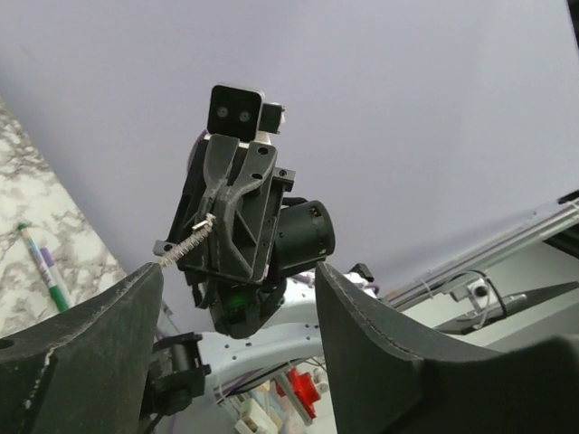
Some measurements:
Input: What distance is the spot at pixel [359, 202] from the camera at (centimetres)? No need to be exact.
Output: 80 cm.
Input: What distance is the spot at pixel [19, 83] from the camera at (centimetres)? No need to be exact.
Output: 66 cm.
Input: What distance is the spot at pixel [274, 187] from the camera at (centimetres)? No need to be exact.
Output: 30 cm.
